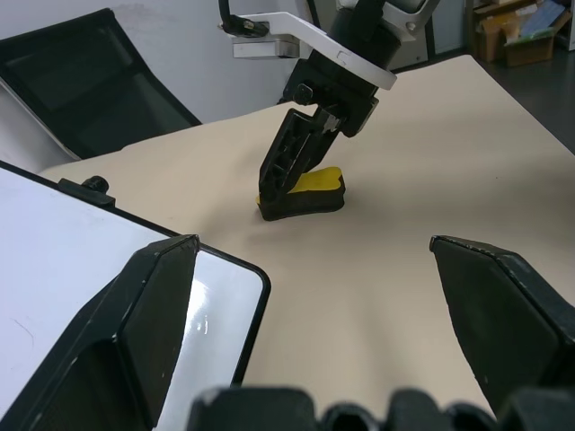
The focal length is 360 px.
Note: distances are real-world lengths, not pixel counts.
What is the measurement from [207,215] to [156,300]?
29.6 centimetres

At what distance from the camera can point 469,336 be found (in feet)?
0.270

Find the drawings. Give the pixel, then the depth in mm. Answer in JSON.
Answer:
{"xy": [19, 330], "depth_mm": 147}

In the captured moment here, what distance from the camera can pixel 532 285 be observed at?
66mm

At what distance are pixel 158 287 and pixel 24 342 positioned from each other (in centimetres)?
11.6

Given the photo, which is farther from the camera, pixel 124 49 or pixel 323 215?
pixel 124 49

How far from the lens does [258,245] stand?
11.69 inches

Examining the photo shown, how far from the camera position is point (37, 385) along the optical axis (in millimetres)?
54

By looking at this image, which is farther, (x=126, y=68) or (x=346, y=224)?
(x=126, y=68)

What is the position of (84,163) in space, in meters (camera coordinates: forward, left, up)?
(0.697, 0.396, 0.102)

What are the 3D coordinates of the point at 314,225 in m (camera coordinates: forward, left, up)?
(0.297, -0.023, -0.008)

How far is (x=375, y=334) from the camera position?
20.1 centimetres

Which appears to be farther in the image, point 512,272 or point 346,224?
point 346,224

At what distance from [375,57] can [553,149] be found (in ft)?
0.611

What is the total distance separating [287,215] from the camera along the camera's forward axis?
0.314 meters

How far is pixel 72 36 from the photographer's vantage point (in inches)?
31.79

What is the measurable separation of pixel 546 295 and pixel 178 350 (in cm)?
7.7

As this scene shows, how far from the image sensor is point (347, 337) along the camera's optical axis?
0.671ft
